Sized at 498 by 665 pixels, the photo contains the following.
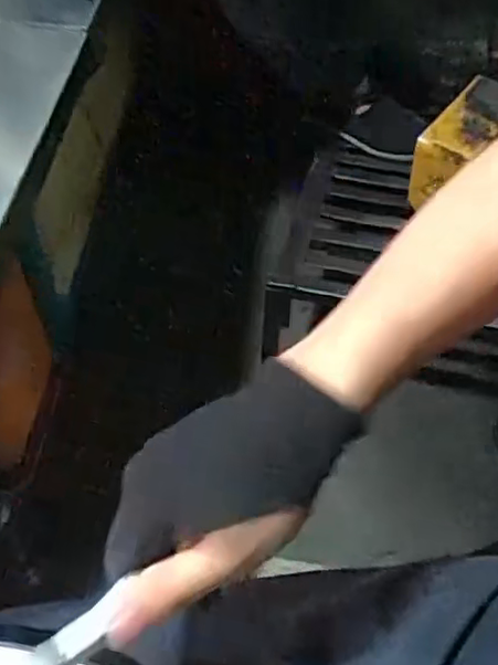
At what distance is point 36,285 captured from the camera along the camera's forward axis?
1.174 m

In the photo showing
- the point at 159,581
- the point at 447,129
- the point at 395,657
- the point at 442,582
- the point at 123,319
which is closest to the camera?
the point at 159,581

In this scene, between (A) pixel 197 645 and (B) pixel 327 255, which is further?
(B) pixel 327 255

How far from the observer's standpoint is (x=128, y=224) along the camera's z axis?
1146 millimetres

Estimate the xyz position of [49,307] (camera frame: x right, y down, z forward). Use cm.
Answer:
(-34.1, -4.4, 119.7)

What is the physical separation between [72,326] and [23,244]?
16.6 cm

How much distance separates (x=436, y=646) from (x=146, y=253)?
0.881m

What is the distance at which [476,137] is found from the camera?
1100 millimetres

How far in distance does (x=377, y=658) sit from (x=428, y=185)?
86.1cm

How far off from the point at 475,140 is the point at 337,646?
2.934 feet

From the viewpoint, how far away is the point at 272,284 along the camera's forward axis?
1133 mm

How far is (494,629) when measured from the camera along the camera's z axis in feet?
1.313

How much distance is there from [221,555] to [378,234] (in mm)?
952

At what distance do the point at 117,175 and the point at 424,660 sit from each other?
956mm

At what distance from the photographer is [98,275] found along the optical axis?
1.195 metres

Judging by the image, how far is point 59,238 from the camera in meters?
1.160

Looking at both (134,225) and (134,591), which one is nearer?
(134,591)

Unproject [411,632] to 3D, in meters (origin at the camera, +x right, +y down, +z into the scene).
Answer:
(0.091, 0.167, 0.408)

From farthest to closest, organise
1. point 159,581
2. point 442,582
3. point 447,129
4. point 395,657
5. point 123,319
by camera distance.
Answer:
point 123,319
point 447,129
point 442,582
point 395,657
point 159,581

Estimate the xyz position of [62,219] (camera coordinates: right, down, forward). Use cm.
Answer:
(-30.8, -18.7, 114.8)

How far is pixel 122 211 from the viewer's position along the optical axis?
1.153 meters

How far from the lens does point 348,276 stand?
3.691 ft

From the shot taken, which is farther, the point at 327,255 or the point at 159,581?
the point at 327,255
